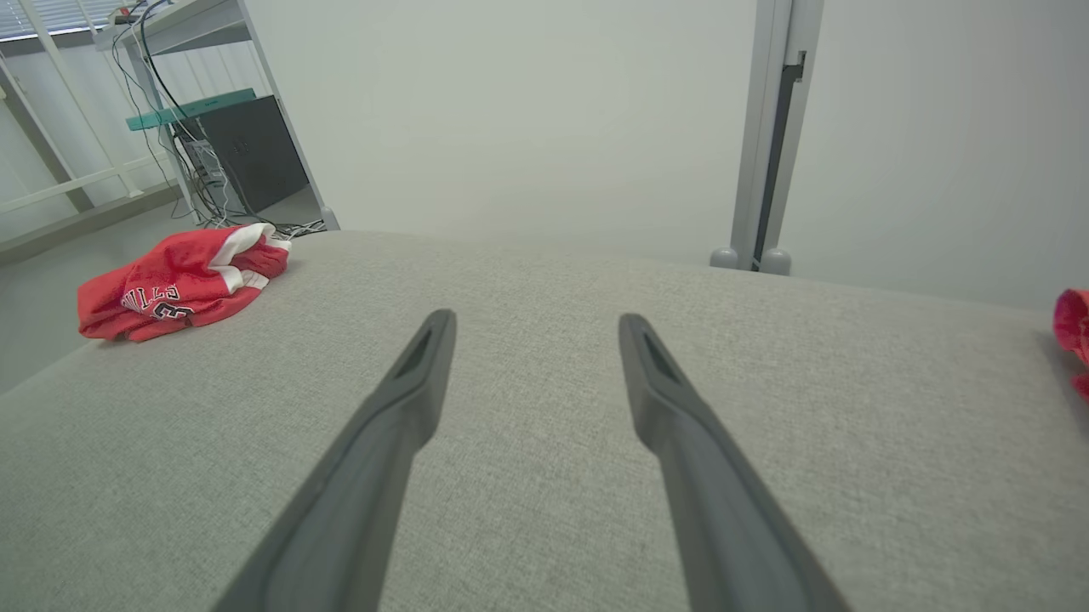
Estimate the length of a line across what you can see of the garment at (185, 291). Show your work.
Actual span ≈ 8.9 cm
Edges: (171, 234), (194, 326)
Apparent span = √((194 - 171)² + (326 - 234)²) = 95 px
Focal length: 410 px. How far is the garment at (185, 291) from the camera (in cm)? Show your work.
Distance from the camera = focal length × actual span / apparent span = 410 × 8.9 / 95 = 38.4 cm
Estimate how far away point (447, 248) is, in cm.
48.4
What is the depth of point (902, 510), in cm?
16.5
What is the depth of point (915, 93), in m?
0.435
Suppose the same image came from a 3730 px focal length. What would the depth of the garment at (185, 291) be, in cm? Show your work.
Distance from the camera = focal length × actual span / apparent span = 3730 × 8.9 / 95 = 349.4 cm
